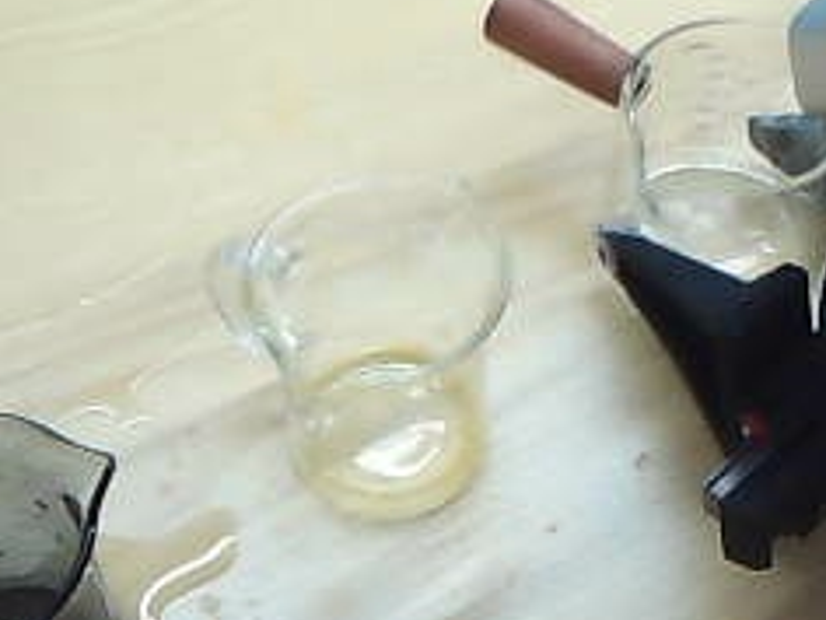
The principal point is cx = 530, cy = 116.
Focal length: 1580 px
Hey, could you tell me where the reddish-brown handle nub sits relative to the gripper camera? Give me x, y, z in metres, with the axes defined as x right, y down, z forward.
(0.004, -0.023, 0.434)
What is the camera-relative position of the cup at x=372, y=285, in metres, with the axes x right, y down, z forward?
(-0.043, 0.046, 0.431)
